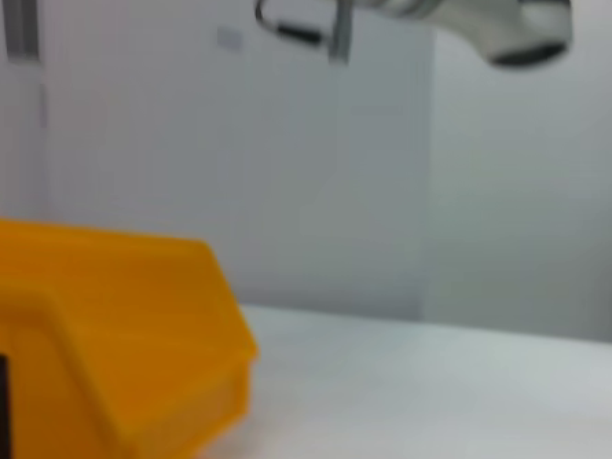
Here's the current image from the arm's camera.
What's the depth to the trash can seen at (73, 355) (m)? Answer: 0.36m
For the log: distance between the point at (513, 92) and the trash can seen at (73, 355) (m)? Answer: 2.11m
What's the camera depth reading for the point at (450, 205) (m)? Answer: 2.38m
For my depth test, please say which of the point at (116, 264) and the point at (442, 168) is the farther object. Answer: the point at (442, 168)
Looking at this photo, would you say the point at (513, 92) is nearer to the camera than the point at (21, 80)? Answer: nope
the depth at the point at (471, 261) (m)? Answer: 2.40m
